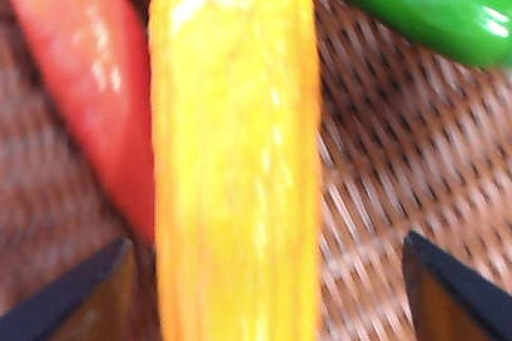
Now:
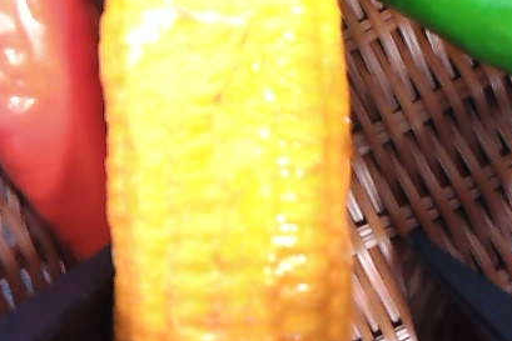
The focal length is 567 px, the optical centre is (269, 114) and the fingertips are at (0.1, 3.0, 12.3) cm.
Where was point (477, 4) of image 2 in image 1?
[406, 0]
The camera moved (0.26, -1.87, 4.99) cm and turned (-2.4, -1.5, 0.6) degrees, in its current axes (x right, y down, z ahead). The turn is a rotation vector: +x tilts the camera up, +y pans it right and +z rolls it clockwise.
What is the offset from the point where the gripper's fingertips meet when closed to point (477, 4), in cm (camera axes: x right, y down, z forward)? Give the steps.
Match in image 1: (406, 0)
Lens distortion: small
Corrected for the turn = (406, 0) rotated by (2.4, 1.5, -0.6) degrees = (422, -27)
Parallax in x = 422 - 477 = -55 px
Pixels from centre = 422 - 269 = 153 px
Depth = (focal length * move right - pixels from centre * move ahead) / parallax = (567 * 0.26 - 153 * 4.99) / (-55) = (147.42 - 763.47) / (-55) = -616.05 / (-55) = 11.2 cm
Right of the camera = (x - centre x) * depth / focal length = (477 - 269) * 11.2 / 567 = 4.1 cm
Down from the camera = (y - centre y) * depth / focal length = (4 - 114) * 11.2 / 567 = -2.2 cm
Offset = (right, down, depth) - fingertips = (4.1, -2.2, 11.2) - (0.1, 3.0, 12.3) = (4.0, -5.2, -1.1) cm
Between the fingers? no
